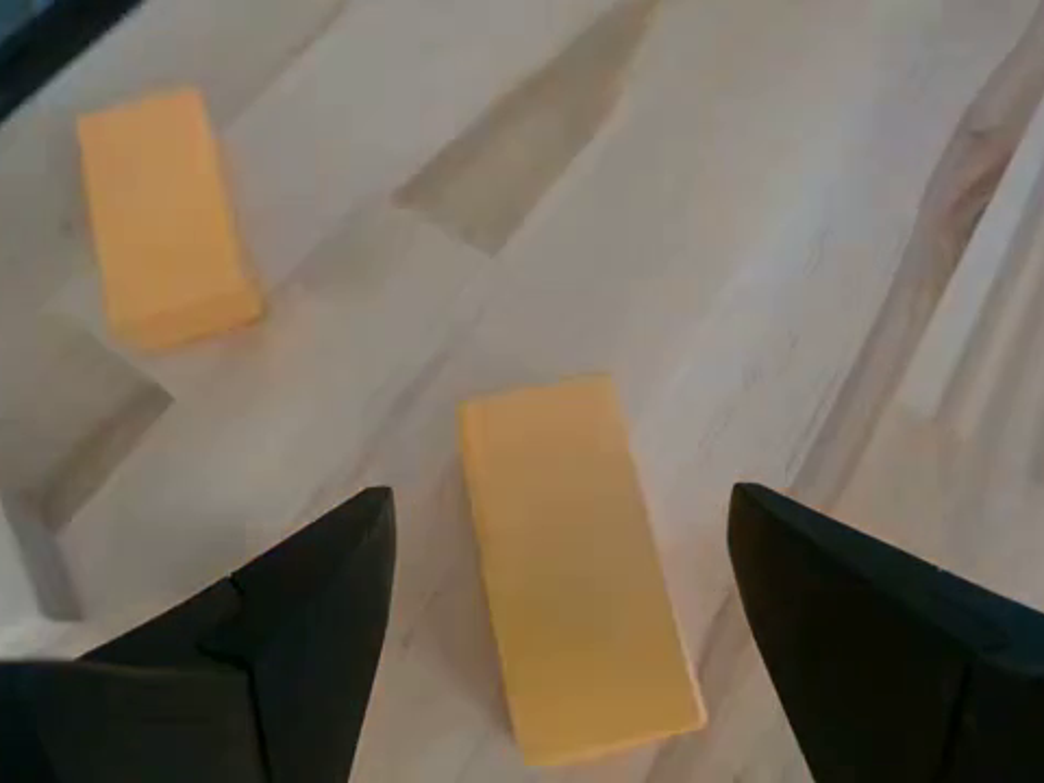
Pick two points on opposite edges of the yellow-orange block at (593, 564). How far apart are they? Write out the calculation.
True size: about 2.8 cm
Edges: (486, 591), (654, 549)
Size in the image = sqrt((654 - 486)^2 + (591 - 549)^2) = 173 px
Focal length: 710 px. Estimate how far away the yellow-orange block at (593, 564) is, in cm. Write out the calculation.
Depth = focal length * true size / size in the image = 710 * 2.8 / 173 = 11.5 cm
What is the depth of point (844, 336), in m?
0.160
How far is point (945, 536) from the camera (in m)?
0.143
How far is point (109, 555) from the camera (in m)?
0.141
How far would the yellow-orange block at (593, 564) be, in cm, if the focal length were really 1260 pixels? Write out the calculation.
Depth = focal length * true size / size in the image = 1260 * 2.8 / 173 = 20.4 cm
